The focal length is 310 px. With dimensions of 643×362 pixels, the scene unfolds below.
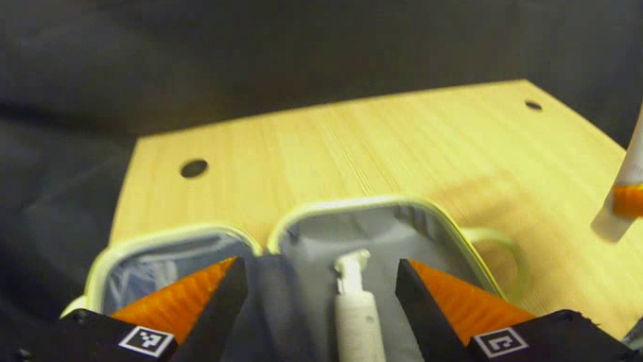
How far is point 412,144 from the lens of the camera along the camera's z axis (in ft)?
1.837

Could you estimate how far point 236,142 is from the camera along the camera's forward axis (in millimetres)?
570

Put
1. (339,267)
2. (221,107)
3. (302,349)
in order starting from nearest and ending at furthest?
(302,349)
(339,267)
(221,107)

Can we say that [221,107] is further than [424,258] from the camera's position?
Yes

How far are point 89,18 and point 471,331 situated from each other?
629 mm

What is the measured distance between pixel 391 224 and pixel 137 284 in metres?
0.371

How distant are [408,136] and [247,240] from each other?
0.377m

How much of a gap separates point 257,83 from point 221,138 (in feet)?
0.483

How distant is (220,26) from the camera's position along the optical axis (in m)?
0.401

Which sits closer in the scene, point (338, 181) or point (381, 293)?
point (381, 293)

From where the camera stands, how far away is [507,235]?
0.405 meters

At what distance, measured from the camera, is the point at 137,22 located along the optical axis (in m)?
0.362

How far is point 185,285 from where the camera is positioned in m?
0.125

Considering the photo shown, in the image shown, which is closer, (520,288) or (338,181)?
(520,288)

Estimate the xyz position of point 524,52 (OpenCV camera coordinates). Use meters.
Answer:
(0.568, -0.383, 0.627)

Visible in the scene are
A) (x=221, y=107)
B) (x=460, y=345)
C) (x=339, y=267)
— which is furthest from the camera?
(x=221, y=107)

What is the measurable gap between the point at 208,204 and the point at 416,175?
35.1 centimetres

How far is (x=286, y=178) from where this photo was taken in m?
0.504

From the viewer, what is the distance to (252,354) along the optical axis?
0.283 meters

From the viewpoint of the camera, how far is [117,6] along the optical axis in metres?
0.326

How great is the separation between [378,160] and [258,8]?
0.359m

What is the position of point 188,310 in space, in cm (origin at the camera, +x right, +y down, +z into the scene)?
(-5.4, 6.2, 10.6)

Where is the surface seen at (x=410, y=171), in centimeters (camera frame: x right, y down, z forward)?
(15.6, -1.6, 51.0)
